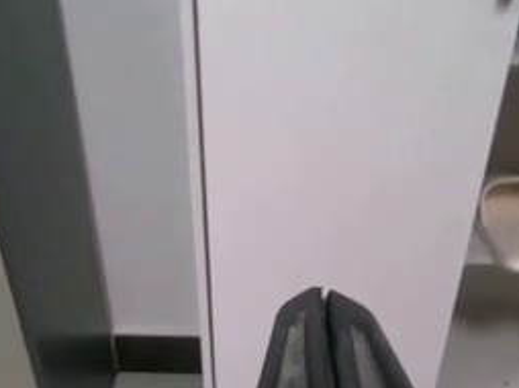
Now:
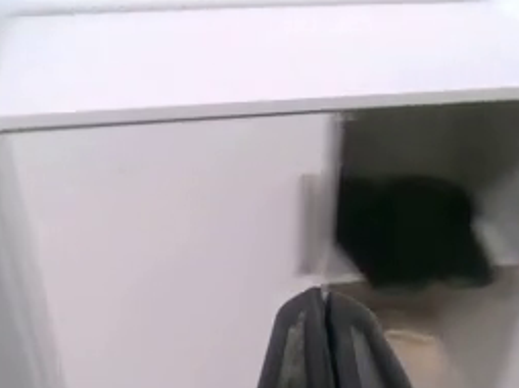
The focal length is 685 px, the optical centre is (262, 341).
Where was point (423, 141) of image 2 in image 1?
out of view
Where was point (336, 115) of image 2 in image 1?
out of view
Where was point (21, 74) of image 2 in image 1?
out of view
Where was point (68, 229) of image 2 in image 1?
out of view
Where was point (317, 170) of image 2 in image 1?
out of view
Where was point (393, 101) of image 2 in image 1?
out of view
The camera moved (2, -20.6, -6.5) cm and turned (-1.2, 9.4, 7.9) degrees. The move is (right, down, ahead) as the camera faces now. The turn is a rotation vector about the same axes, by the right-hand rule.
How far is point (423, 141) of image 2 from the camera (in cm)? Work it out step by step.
In image 1: out of view, so can't triangulate
Depth ≈ 77.3 cm
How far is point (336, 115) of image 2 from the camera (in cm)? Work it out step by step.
In image 1: out of view, so can't triangulate
Depth ≈ 46.7 cm
